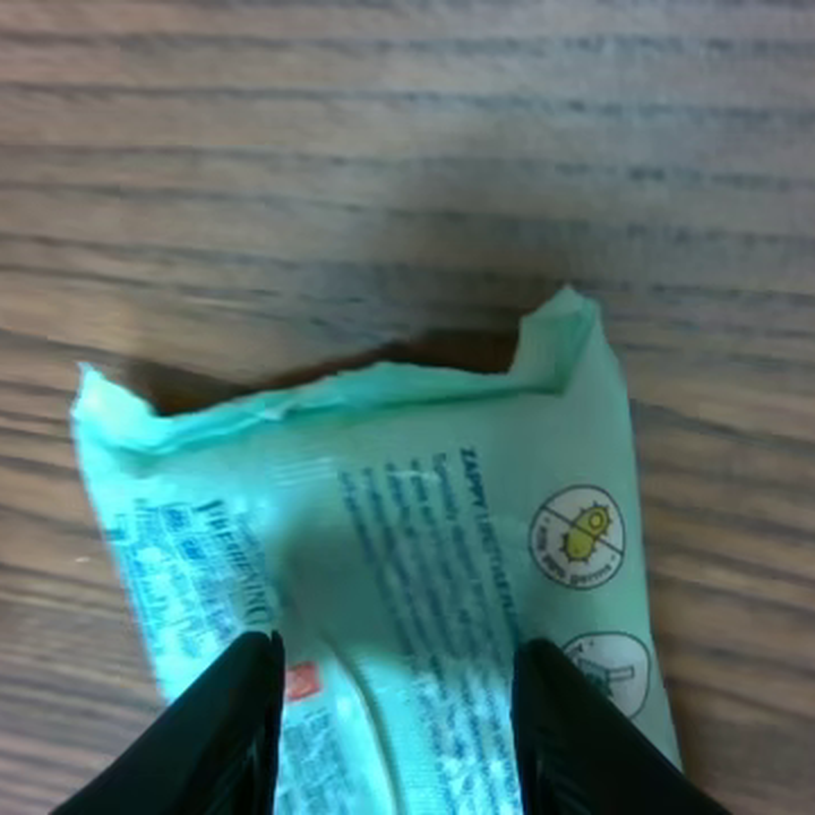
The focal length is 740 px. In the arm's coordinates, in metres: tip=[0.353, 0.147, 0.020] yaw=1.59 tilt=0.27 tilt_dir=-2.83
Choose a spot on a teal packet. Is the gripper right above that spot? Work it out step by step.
Teal packet: at (388, 510)
Where the gripper would land: (405, 649)
Offset right in the image ≈ -0.002 m
Offset up in the image ≈ 0.020 m
Image right, in the arm's axes = (cos(yaw), sin(yaw)) = (cos(1.59), sin(1.59)) = (-0.019, 1.000)
Image up, in the arm's axes = (-sin(yaw), cos(yaw)) = (-1.000, -0.019)
Move = offset right · image right + offset up · image up = -0.002 · (-0.019, 1.000) + 0.020 · (-1.000, -0.019) = (-0.020, -0.002) m
New position = tip + move = (0.353, 0.147) + (-0.020, -0.002) = (0.333, 0.145) m
Distance to move = √((-0.020)² + (-0.002)²) = 0.02010 m
Lined up (within 0.02 m)? 0.02010 ≥ 0.02, so no
